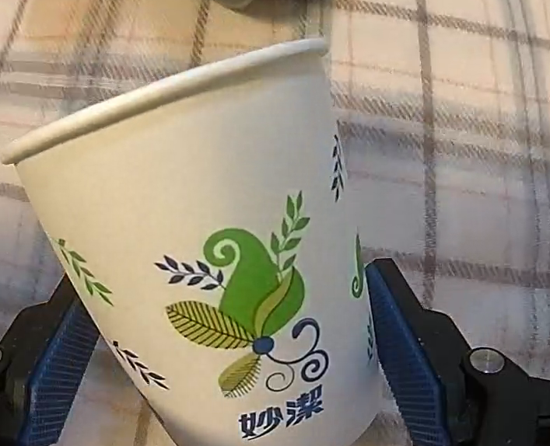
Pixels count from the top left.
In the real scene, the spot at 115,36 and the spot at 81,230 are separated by 141 millimeters, point to point.
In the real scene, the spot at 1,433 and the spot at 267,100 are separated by 71 millimeters, point to point.
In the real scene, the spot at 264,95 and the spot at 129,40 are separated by 140 millimeters, point to point.
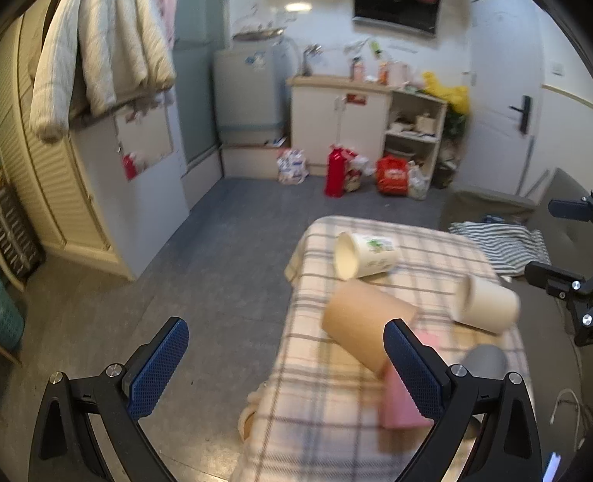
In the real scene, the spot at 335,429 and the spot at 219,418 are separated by 590 millimeters, point to point.
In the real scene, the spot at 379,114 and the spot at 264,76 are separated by 865 millimeters, point to point.
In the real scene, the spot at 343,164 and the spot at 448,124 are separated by 1068 millimeters, point to point.
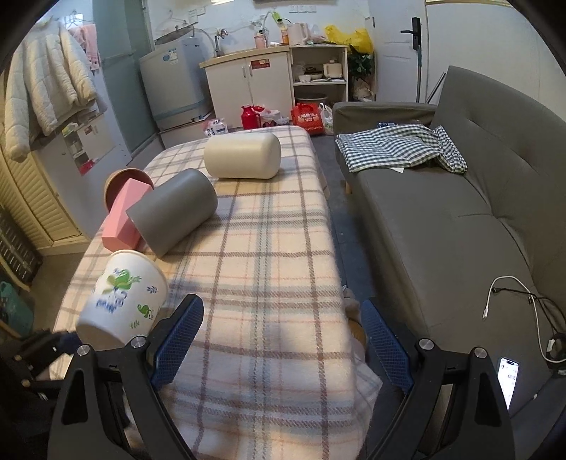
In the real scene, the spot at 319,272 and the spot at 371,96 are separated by 2254 millimeters, point to point.
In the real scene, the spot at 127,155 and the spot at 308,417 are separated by 1837 millimeters, point to point.
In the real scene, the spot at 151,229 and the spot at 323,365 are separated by 205 millimeters, point to point.
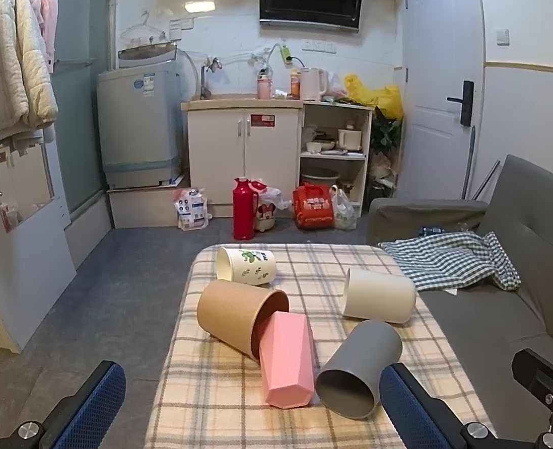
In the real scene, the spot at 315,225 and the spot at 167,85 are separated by 1289 millimeters, point to point.
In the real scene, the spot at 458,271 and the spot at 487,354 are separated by 344 millimeters, point to point.
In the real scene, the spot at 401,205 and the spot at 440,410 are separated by 1175 millimeters, point to point.
